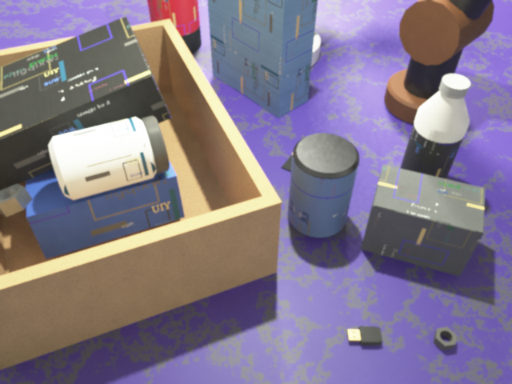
Operator: what is distance between the USB stick at 366,336 and the nut at 14,200
A) 83.4 cm
B) 39.1 cm
Robot: B)
Operator: Depth to the bottle at 438,130, please.
A) 54.5 cm
B) 29.1 cm
Robot: A)
Operator: The USB stick at 366,336 vs point 14,239: is the first one farther from the camera?
A) No
B) Yes
Robot: A)
